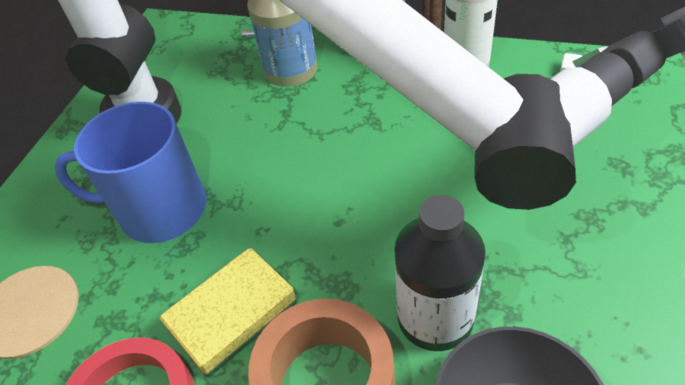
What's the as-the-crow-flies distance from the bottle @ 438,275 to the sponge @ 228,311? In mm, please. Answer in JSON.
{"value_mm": 193}
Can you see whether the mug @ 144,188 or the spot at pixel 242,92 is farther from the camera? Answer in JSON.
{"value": "spot at pixel 242,92"}
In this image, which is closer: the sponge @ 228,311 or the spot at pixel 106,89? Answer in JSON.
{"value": "sponge @ 228,311"}
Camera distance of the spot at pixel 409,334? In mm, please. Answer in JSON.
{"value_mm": 482}
